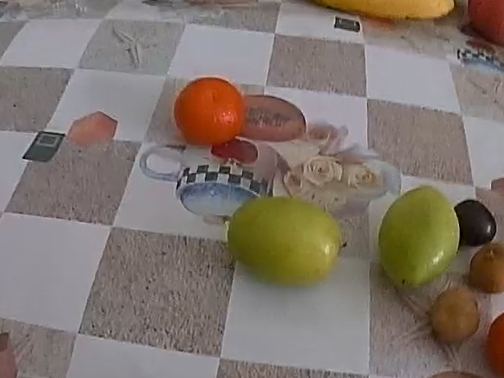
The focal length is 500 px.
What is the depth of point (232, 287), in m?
0.23
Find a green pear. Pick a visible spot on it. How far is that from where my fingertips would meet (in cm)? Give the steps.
Where the fingertips would meet: pixel (256, 375), depth ≈ 13.1 cm
Green pear: pixel (419, 226), depth ≈ 21.8 cm
Ahead = object depth − fingertip depth = 21.8 − 13.1 = 8.7 cm
Right of the fingertips ≈ 7.3 cm
Down from the fingertips ≈ -4.2 cm
Total distance = √(ahead² + right² + down²) = √(8.7² + 7.3² + (-4.2)²) = 12.1 cm
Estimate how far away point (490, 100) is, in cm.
32.1
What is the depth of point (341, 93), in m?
0.31
